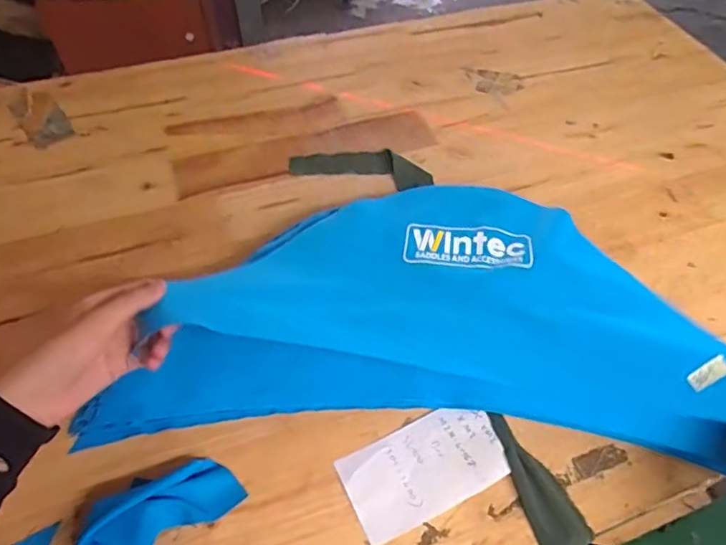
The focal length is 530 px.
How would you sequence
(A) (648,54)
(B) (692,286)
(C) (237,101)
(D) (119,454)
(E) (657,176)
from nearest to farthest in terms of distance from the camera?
(D) (119,454), (B) (692,286), (E) (657,176), (C) (237,101), (A) (648,54)

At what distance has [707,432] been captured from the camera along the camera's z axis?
0.415 metres

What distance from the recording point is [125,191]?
649 millimetres

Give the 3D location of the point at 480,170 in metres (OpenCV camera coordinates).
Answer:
(0.154, -0.133, 0.687)

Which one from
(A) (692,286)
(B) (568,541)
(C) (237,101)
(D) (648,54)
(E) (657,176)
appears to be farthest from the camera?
(D) (648,54)

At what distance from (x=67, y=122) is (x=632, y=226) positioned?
741mm

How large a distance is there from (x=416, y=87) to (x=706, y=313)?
48.6 centimetres

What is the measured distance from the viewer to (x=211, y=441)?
0.473m

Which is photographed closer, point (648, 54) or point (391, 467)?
point (391, 467)

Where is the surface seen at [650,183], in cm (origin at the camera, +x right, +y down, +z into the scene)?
(37.1, -11.4, 67.1)

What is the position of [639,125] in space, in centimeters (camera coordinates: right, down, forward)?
(39.7, -21.0, 74.5)

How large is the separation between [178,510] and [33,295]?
282 millimetres

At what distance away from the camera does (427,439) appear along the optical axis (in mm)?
470

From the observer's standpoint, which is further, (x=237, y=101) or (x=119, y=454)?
(x=237, y=101)

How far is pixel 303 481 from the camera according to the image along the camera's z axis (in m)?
0.453

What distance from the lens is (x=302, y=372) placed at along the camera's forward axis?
48.2 cm

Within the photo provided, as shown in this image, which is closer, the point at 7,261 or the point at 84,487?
the point at 84,487

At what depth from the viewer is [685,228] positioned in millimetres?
627

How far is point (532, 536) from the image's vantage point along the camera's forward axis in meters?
0.424

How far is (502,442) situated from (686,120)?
0.589 meters

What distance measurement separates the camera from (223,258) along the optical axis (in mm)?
602

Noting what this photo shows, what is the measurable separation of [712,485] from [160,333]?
110.7cm

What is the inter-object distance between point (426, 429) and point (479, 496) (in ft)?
0.231
